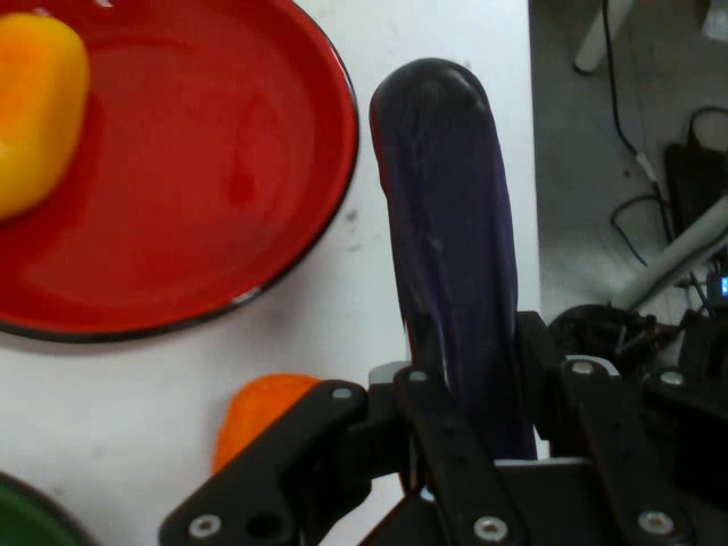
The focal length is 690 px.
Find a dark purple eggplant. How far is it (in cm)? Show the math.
Location: (454, 239)
Endpoints: (395, 272), (514, 253)
Size in the image = sqrt((514 - 395)**2 + (272 - 253)**2) = 121 px
Physical size ~ 3.3 cm
Distance from the camera = focal length * physical size / size in the image = 690 * 3.3 / 121 = 18.8 cm
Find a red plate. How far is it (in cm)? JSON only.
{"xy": [183, 171], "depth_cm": 36.0}
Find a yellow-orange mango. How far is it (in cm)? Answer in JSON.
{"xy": [33, 102], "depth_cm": 31.3}
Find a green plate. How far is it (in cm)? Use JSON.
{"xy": [29, 515], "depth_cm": 24.9}
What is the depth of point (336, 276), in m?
0.35
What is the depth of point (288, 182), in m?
0.36
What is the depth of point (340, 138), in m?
0.35
